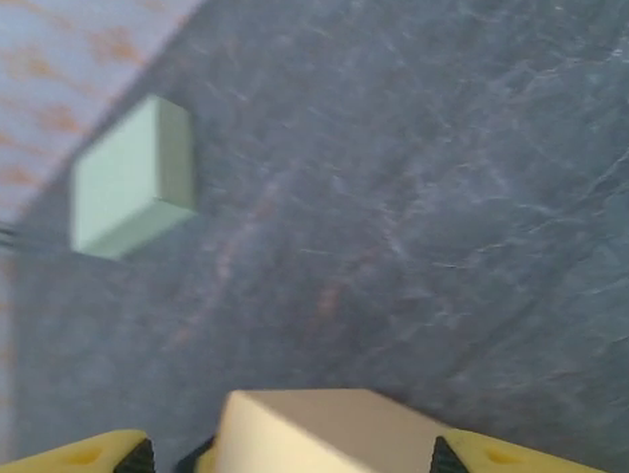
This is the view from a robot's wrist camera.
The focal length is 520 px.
Q: Which object has the greater depth, the surface at 99,430 or the surface at 399,390? Answer in a sentence.
A: I think the surface at 99,430.
Q: Which object has the greater depth, the green box at 133,176 or the surface at 530,203? Answer in a sentence.
A: I think the green box at 133,176.
Q: Which object has the greater depth, the surface at 23,382 or the surface at 287,43? Answer in a sentence.
A: I think the surface at 23,382.
Q: Which object has the greater depth, the surface at 234,256 or the surface at 86,240? Answer in a sentence.
A: I think the surface at 86,240.
Q: Between the surface at 99,430 and the green box at 133,176, what's the distance? Tell me briefly.
A: About 25.7 cm.
